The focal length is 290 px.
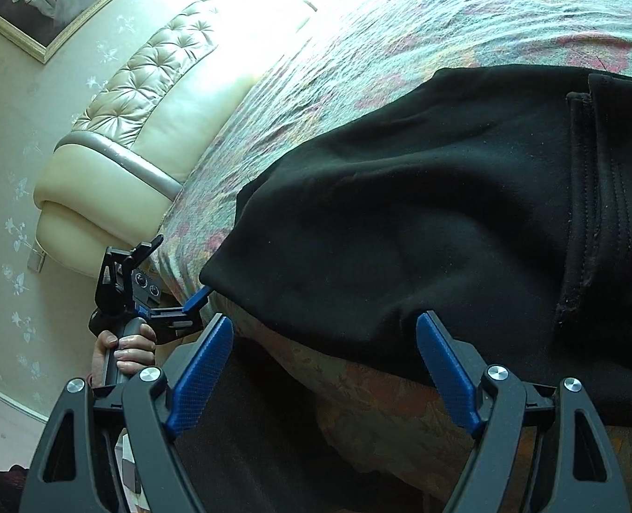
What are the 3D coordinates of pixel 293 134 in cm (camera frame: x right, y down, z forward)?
(-3.9, -20.2, 44.4)

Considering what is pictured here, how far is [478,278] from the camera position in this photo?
0.123 metres

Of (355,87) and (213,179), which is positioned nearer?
(355,87)

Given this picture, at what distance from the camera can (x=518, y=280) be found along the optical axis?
4.41 inches

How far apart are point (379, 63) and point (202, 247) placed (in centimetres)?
44.9

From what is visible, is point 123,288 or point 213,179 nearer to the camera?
point 123,288

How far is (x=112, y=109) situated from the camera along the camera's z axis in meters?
0.851

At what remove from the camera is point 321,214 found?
231mm

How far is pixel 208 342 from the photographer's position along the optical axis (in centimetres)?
9.9

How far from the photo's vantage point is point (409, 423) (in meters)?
0.144

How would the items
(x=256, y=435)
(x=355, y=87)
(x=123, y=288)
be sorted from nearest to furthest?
(x=256, y=435)
(x=123, y=288)
(x=355, y=87)

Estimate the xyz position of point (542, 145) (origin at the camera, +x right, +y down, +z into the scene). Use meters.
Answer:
(0.139, -0.067, 0.125)

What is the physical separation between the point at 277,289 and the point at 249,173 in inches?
13.47

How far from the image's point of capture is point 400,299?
0.500 ft

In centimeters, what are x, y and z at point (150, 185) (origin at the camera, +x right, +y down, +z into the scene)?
(-63.6, -26.1, 93.9)

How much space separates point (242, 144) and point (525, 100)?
0.652 m

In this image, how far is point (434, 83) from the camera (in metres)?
0.205

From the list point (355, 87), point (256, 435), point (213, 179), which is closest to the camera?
point (256, 435)

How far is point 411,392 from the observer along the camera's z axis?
0.144m

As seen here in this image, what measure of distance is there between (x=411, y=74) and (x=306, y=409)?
40.6cm

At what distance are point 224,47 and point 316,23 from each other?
44.4 centimetres

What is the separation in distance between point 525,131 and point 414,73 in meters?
0.192

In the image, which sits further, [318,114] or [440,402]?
[318,114]
